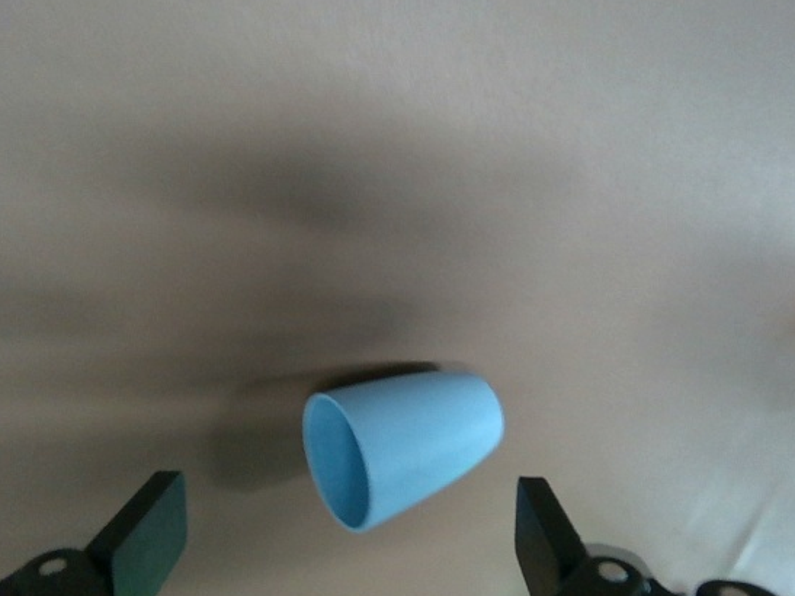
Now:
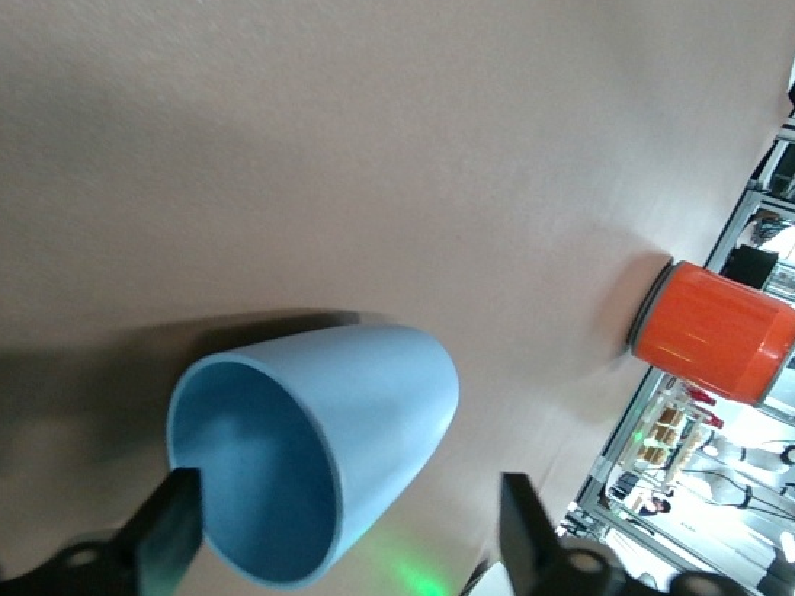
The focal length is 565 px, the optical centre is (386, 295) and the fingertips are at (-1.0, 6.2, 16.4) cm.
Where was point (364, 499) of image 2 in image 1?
[394, 491]
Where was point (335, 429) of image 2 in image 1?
[371, 443]
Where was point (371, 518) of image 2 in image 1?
[402, 505]
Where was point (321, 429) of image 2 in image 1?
[360, 443]
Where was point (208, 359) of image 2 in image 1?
[314, 396]
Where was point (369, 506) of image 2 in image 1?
[400, 496]
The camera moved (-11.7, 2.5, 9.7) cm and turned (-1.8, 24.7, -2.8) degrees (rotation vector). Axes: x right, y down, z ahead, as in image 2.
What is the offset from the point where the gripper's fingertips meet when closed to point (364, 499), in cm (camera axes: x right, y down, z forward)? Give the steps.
Match in image 1: (394, 491)
Lens distortion: small
Without the rotation = (394, 491) rotated by (1.8, -24.7, 2.8) degrees = (127, 483)
Disparity in x = 127 − 364 = -237 px
Pixels from centre = 127 − 386 = -259 px
Depth = (focal length × move right − pixels from centre × move ahead) ÷ disparity = (565 × (-11.7) − (-259) × 9.7) ÷ (-237) = (-6610.5 − (-2512.3)) ÷ (-237) = -4098.2 ÷ (-237) = 17.3 cm
Right of the camera = (x − centre x) × depth ÷ focal length = (364 − 386) × 17.3 ÷ 565 = -0.7 cm
Down from the camera = (y − centre y) × depth ÷ focal length = (499 − 295) × 17.3 ÷ 565 = 6.2 cm
Offset = (right, down, depth) − fingertips = (-0.7, 6.2, 17.3) − (-1.0, 6.2, 16.4) = (0.3, 0.0, 0.9) cm
Between the fingers? maybe
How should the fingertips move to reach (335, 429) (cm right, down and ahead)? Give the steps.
Match in image 1: (371, 443)
Lens distortion: small
Without the rotation = (371, 443) rotated by (1.8, -24.7, 2.8) degrees = (101, 433)
Disparity in x = 101 − 335 = -234 px
Pixels from centre = 101 − 386 = -285 px
Depth = (focal length × move right − pixels from centre × move ahead) ÷ disparity = (565 × (-11.7) − (-285) × 9.7) ÷ (-234) = (-6610.5 − (-2764.5)) ÷ (-234) = -3846 ÷ (-234) = 16.4 cm
Right of the camera = (x − centre x) × depth ÷ focal length = (335 − 386) × 16.4 ÷ 565 = -1.5 cm
Down from the camera = (y − centre y) × depth ÷ focal length = (429 − 295) × 16.4 ÷ 565 = 3.9 cm
Offset = (right, down, depth) − fingertips = (-1.5, 3.9, 16.4) − (-1.0, 6.2, 16.4) = (-0.5, -2.3, 0.0) cm
Between the fingers? no
